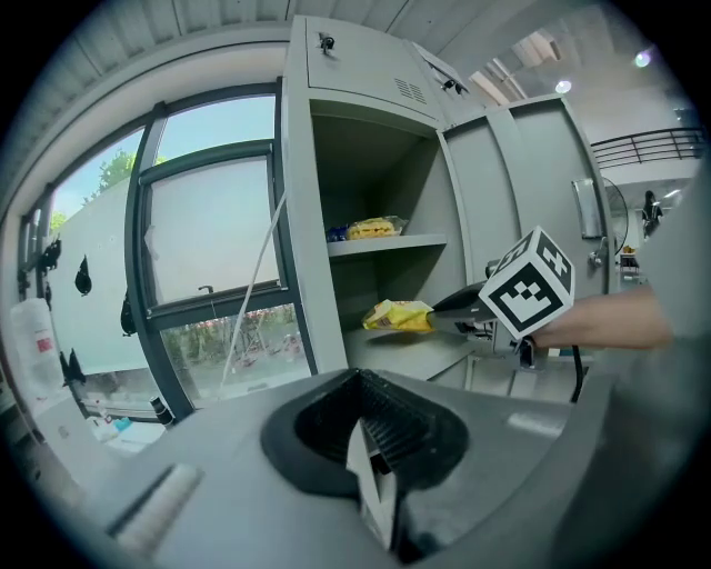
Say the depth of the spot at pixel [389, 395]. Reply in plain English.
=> The image puts the spot at pixel [389, 395] at a depth of 72 mm.
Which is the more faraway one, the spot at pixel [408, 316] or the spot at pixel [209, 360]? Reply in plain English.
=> Looking at the spot at pixel [408, 316] and the spot at pixel [209, 360], the one further back is the spot at pixel [209, 360].
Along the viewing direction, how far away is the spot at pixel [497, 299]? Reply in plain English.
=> The distance from the camera to the spot at pixel [497, 299] comes out to 129 mm.
